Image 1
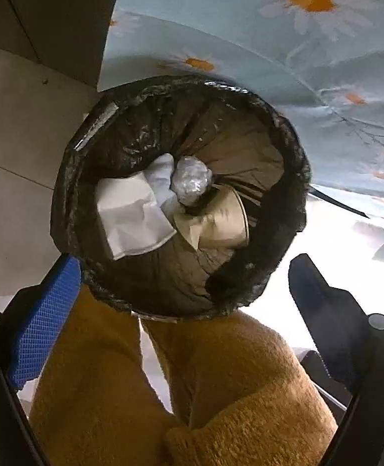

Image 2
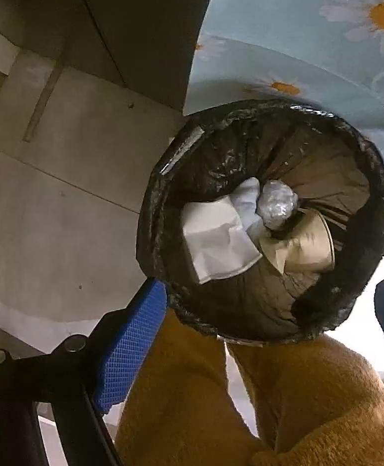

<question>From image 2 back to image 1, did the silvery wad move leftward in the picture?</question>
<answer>yes</answer>
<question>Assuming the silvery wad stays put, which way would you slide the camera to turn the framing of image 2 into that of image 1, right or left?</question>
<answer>right</answer>
